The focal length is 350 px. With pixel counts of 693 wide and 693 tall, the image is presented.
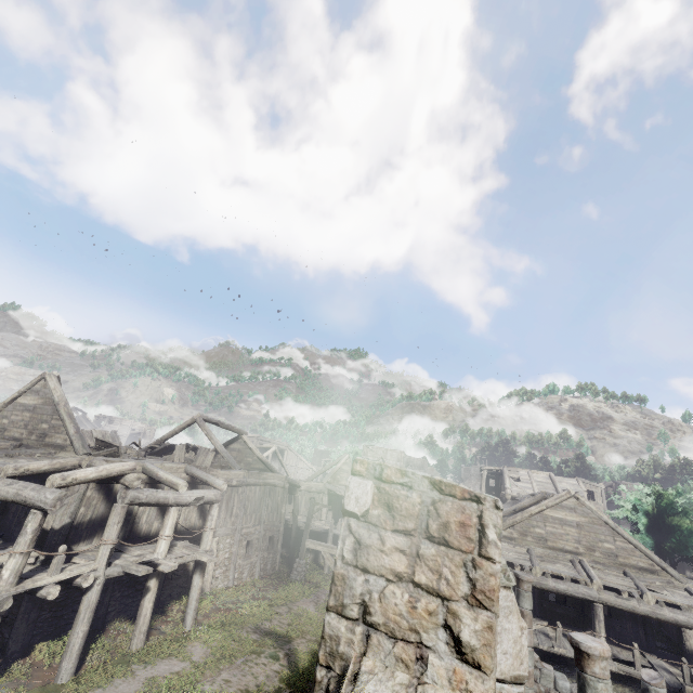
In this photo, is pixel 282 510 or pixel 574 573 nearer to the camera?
pixel 574 573

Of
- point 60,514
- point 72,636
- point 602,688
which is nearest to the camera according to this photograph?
point 602,688

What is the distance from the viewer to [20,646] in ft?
33.7

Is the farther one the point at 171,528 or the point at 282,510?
the point at 282,510

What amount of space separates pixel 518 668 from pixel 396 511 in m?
1.44

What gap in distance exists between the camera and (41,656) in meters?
10.3

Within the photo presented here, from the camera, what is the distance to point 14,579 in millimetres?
8742

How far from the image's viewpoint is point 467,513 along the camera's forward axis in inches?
111

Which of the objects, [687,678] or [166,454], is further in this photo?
[166,454]

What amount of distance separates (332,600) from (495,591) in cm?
128

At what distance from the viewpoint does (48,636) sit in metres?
11.1

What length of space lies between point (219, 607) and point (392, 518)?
17.7 metres

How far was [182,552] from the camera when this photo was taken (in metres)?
13.6

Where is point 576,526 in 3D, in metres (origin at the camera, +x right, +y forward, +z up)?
(11.83, 17.81, -9.27)

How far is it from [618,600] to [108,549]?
1972 cm

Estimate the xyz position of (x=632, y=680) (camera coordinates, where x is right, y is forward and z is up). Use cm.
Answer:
(1180, 1427, -1376)

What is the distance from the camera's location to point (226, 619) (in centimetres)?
1446

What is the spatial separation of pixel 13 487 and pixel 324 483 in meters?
23.6

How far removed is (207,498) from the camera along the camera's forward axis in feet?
48.0

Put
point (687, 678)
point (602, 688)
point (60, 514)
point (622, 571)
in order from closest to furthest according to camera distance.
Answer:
point (602, 688)
point (60, 514)
point (687, 678)
point (622, 571)

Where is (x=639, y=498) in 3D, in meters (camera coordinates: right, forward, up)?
(21.70, 25.67, -11.27)

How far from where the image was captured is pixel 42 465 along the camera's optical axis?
11500 millimetres

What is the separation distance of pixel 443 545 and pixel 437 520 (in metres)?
0.18
